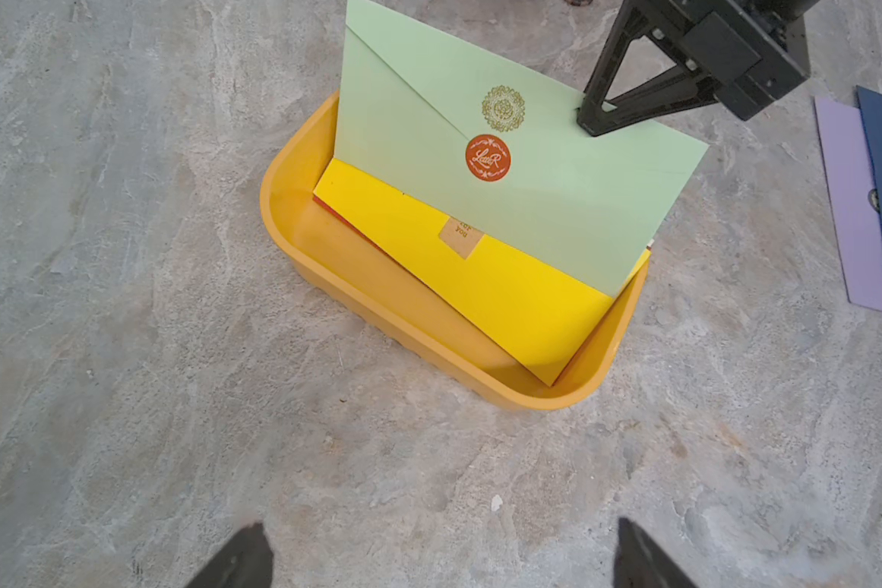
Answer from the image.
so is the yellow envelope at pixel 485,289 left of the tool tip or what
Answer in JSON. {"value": false}
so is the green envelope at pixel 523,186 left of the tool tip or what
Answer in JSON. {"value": false}
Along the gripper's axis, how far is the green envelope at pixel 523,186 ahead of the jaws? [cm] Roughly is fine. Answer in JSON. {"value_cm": 24}
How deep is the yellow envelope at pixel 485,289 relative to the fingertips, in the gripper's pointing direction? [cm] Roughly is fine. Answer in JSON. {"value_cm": 24}
